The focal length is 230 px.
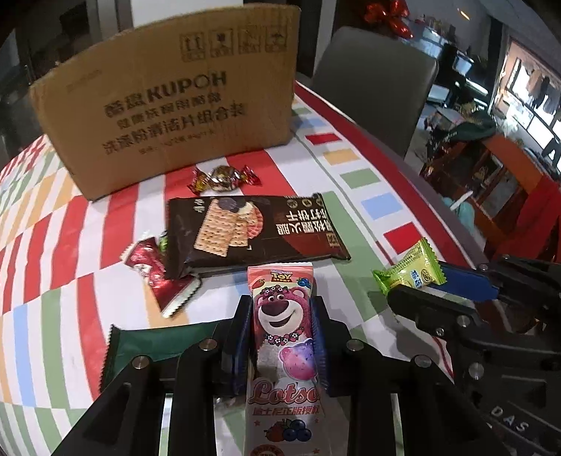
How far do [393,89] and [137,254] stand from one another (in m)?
0.672

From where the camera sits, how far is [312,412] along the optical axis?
74 mm

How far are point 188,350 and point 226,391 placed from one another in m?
0.021

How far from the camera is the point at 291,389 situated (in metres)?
0.082

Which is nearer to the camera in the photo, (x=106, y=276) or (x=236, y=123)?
(x=106, y=276)

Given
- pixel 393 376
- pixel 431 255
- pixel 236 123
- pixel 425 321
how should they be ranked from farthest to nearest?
pixel 236 123
pixel 431 255
pixel 425 321
pixel 393 376

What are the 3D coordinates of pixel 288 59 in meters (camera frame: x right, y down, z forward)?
(0.006, -0.143, 0.154)

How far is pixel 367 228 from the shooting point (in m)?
0.183

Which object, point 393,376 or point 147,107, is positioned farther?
point 147,107

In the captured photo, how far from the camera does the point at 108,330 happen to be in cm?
12.0

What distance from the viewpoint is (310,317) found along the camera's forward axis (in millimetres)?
107

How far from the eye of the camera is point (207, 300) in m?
0.142

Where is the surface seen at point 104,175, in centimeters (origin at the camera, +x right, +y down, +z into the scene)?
(-17.1, -5.5, 17.0)

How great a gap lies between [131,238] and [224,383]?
15.6 cm

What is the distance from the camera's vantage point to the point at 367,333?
0.438ft

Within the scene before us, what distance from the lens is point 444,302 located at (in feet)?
0.281

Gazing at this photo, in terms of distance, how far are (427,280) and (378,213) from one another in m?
0.091

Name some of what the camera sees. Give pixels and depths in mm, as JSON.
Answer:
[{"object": "pink Lotso snack pack", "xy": [284, 366], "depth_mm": 90}, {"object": "dark cracker pack", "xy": [254, 229], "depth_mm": 147}, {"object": "cardboard box", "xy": [171, 99], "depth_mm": 148}, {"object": "foil candy", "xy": [224, 178], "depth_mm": 188}, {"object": "red snack packet", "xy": [152, 268], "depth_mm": 132}, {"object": "green wrapper", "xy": [160, 344], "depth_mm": 109}]
